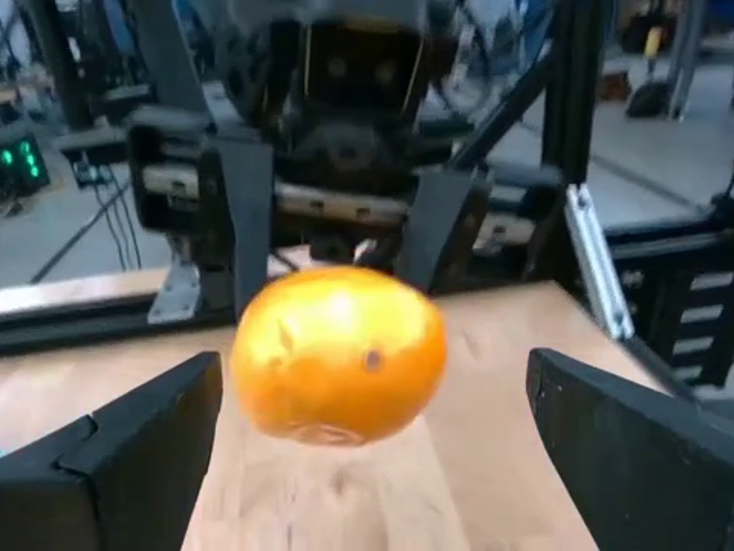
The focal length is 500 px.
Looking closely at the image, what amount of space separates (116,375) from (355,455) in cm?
26.1

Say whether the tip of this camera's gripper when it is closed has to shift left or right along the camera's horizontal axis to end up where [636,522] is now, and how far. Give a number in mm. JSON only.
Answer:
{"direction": "right", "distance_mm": 39}

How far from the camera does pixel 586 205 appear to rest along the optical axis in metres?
0.52

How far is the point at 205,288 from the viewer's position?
0.53 metres

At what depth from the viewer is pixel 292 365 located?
0.374 ft

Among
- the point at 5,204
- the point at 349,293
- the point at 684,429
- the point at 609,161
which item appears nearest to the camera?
the point at 684,429

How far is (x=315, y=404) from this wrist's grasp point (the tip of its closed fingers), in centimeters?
1.7

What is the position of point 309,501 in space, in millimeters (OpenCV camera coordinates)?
(-39, 154, 333)

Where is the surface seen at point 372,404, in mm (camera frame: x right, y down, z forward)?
(1, 30, 116)

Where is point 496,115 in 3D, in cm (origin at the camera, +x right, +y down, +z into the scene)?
(12.0, -14.9, 47.5)

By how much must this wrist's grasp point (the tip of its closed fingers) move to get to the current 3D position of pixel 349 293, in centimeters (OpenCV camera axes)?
(-0.6, -1.6, 1.4)

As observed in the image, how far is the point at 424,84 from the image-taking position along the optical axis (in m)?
0.20

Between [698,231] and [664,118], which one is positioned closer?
[698,231]

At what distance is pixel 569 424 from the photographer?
93 mm

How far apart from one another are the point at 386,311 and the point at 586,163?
0.45 metres

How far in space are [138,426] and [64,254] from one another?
3.42 meters

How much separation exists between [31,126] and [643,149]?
17.336 ft

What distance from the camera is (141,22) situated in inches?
16.37

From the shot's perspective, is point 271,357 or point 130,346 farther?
point 130,346

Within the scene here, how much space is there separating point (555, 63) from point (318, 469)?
15.82 inches

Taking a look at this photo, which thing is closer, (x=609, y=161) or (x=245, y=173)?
(x=245, y=173)

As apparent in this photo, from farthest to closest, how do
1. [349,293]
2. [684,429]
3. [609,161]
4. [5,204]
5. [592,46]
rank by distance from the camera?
[5,204]
[609,161]
[592,46]
[349,293]
[684,429]

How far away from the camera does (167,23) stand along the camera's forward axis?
0.42 m

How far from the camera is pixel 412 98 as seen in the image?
8.04 inches

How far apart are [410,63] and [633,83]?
515.9 cm

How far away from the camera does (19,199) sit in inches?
161.74

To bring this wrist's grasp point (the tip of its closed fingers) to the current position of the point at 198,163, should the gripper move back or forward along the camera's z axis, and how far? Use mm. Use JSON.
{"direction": "forward", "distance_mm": 78}
